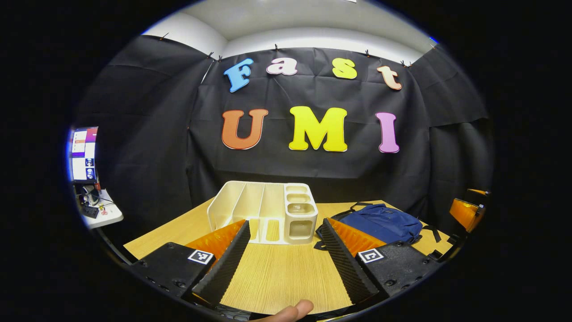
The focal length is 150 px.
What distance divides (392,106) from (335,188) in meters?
0.722

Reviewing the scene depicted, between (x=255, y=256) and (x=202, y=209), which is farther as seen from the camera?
(x=202, y=209)

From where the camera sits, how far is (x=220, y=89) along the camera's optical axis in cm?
83.3

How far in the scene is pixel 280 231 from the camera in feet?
1.516

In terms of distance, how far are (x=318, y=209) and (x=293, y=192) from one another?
0.282 meters

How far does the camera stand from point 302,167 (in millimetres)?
787

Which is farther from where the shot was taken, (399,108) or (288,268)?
(399,108)

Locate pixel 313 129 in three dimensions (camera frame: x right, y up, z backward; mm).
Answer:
(160, 225, -777)

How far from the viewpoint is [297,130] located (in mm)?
786

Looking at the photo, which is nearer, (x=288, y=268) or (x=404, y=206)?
(x=288, y=268)

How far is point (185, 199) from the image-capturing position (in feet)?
2.561

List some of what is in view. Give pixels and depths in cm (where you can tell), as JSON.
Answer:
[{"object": "lit monitor", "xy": [82, 154]}, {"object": "blue schoolbag", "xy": [384, 221], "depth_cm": 39.0}, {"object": "wooden table", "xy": [286, 273]}, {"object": "white bookshelf", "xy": [263, 210], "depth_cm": 56.7}, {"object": "small white side table", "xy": [100, 214]}]

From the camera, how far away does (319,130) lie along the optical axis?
0.775 m

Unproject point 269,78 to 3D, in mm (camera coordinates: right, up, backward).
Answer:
(-109, 653, -806)

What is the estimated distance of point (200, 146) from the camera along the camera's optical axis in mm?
812

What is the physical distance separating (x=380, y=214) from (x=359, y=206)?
0.778ft

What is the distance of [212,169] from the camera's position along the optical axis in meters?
0.824

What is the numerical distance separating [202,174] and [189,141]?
27.0 cm
